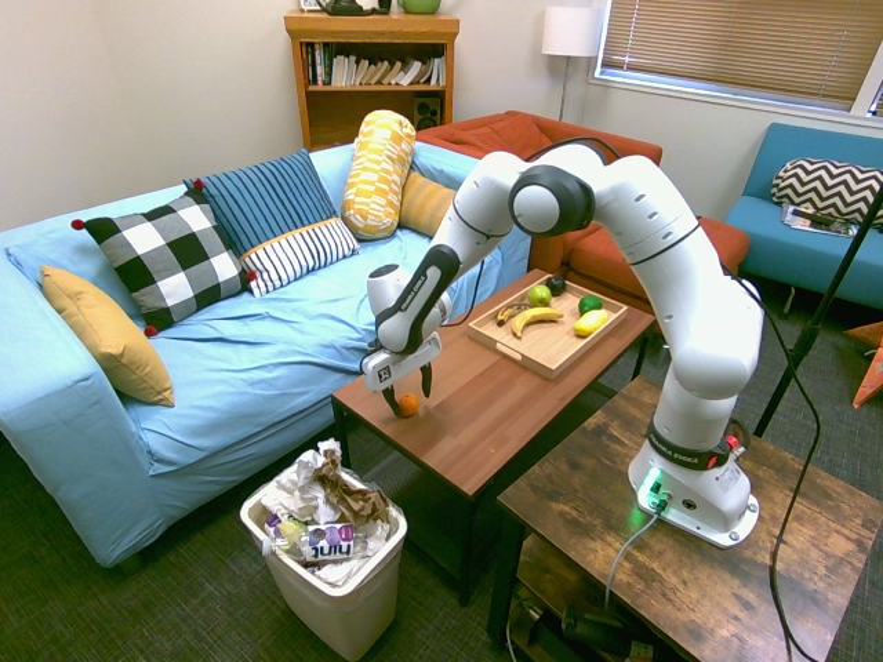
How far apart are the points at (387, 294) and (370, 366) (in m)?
0.162
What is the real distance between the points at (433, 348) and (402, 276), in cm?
22.3
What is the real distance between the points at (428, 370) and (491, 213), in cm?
49.3
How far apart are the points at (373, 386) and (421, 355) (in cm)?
13.7
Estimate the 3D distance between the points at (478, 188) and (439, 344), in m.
0.463
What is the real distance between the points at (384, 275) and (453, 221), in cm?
23.0
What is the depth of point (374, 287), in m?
1.109
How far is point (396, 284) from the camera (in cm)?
110.4
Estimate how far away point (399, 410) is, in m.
1.253
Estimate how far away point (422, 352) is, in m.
1.241
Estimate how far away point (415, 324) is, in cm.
100.2
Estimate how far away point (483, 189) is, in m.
0.877
